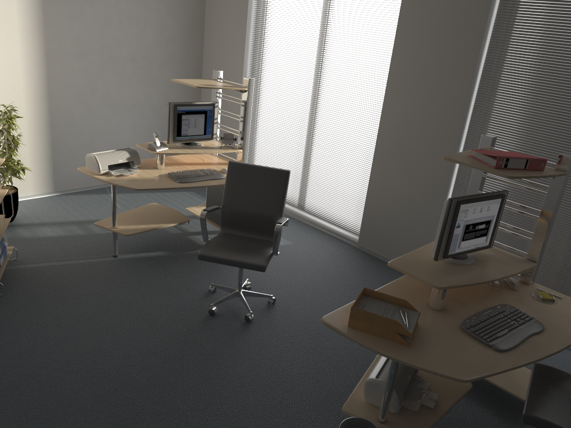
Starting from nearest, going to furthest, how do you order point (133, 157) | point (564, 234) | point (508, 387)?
point (508, 387)
point (564, 234)
point (133, 157)

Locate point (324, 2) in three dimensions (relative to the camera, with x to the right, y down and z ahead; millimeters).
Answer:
(385, -2104, 4918)

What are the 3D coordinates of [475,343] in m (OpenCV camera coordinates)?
(0.94, 0.64, 2.44)

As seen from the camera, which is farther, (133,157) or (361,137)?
(361,137)

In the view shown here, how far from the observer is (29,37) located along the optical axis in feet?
15.9

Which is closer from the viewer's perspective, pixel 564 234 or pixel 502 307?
pixel 502 307

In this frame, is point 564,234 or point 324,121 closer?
point 564,234

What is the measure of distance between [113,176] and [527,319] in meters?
3.23

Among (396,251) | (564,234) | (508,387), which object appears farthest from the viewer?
(396,251)

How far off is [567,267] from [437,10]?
2.29 meters

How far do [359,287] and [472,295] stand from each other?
59.9 inches

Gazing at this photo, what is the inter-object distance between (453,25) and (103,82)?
3719 millimetres

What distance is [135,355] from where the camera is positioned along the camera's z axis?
10.4 feet

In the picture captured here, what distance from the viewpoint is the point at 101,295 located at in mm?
3778

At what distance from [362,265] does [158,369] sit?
231 cm

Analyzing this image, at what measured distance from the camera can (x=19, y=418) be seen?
2.61 m

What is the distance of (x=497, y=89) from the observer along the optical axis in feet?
12.8

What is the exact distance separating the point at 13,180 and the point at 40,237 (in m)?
1.06

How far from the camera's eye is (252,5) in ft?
18.5

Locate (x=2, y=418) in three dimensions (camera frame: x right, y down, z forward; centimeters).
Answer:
(-149, 108, 260)

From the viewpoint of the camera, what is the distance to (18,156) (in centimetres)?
515

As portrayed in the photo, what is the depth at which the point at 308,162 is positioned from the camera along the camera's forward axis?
18.0 ft

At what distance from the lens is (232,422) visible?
2.74 meters
